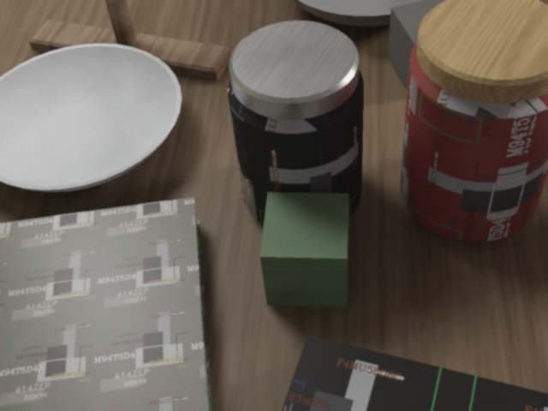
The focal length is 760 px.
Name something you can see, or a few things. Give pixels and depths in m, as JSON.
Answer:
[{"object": "jar", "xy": [477, 118], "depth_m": 0.376}, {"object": "bowl", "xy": [83, 116], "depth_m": 0.548}, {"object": "cube", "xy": [306, 249], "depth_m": 0.401}]

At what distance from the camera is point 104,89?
0.561m

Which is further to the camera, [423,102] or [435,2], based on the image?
[435,2]

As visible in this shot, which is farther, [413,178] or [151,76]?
[151,76]

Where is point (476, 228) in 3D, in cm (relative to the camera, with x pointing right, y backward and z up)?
(11.6, -43.7, -1.3)

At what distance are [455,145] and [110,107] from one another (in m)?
0.267

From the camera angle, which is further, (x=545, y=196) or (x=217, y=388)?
(x=545, y=196)

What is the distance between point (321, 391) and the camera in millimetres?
371

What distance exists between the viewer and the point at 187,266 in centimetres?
43.0

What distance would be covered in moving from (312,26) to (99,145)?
18.5 cm

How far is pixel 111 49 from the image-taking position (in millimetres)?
559

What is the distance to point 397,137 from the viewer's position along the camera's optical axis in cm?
51.6

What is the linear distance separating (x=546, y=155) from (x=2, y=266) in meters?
0.311

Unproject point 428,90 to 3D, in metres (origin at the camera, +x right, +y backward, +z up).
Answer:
(0.079, -0.388, 0.059)

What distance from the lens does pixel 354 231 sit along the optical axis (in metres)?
0.465

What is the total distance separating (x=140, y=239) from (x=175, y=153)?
9.4 cm

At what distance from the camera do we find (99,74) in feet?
1.847

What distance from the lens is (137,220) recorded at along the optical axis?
1.493 feet
